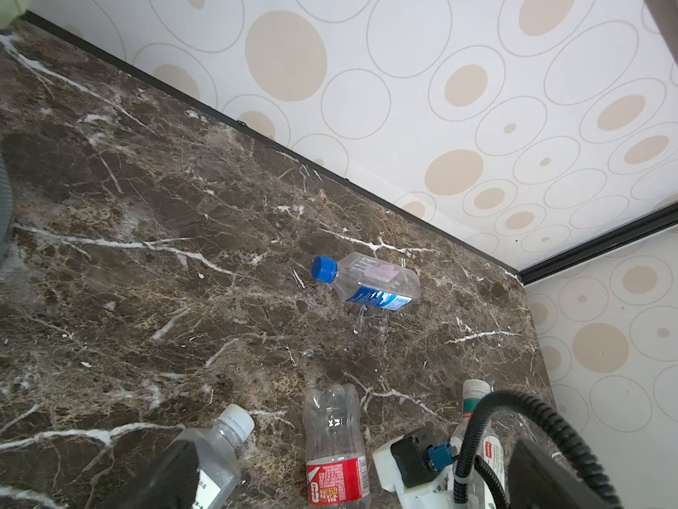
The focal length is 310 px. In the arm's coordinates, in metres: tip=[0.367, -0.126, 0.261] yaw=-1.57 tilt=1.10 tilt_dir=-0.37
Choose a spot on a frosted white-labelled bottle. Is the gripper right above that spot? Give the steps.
Frosted white-labelled bottle: at (216, 442)
Going straight down, the gripper lands at: (178, 470)
Offset right in the image ≈ 0.014 m
Offset up in the image ≈ 0.018 m
Image right, in the arm's axes = (cos(yaw), sin(yaw)) = (cos(-1.57), sin(-1.57)) = (0.001, -1.000)
Image up, in the arm's axes = (-sin(yaw), cos(yaw)) = (1.000, 0.001)
Move = offset right * image right + offset up * image up = 0.014 * (0.001, -1.000) + 0.018 * (1.000, 0.001) = (0.018, -0.014) m
Target = tip + move = (0.367, -0.126) + (0.018, -0.014) = (0.385, -0.140) m
Length of the move = sqrt(0.018^2 + (-0.014)^2) = 0.023 m
Lined up (within 0.02 m)? 0.023 >= 0.02, so no
